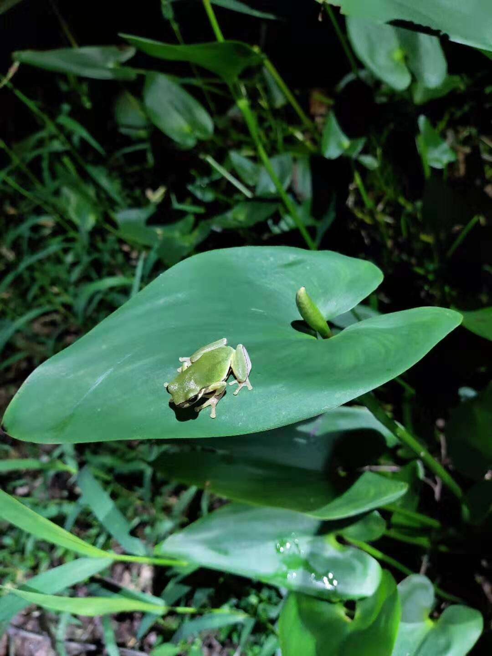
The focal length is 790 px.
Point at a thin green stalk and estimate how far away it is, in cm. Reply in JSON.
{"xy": [270, 169], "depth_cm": 43.0}
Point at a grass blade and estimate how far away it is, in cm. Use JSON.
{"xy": [90, 604], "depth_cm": 33.0}
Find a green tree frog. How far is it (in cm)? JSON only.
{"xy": [210, 374], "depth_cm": 31.2}
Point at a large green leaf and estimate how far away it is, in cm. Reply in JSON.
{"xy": [290, 466], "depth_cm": 38.4}
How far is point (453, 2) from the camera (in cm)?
28.4
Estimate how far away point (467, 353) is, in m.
0.43
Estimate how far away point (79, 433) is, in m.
0.26
